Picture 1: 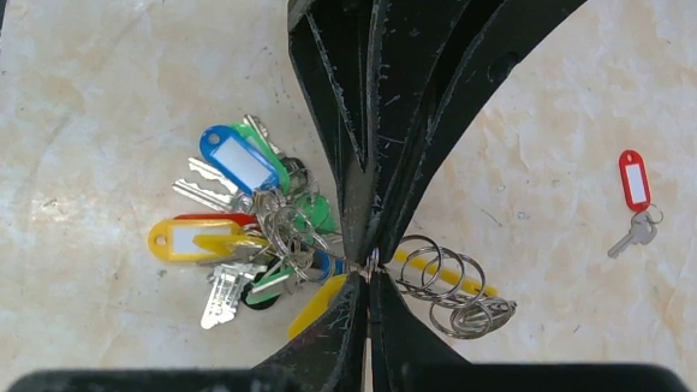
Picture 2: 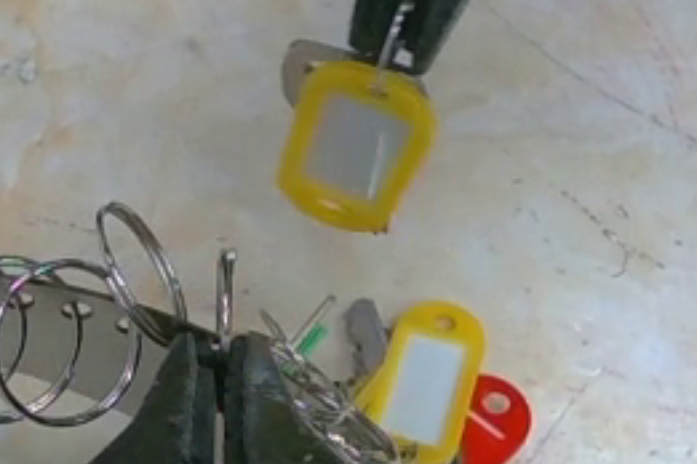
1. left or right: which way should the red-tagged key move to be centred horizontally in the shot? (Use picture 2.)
left
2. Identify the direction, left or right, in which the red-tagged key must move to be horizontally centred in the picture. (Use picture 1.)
left
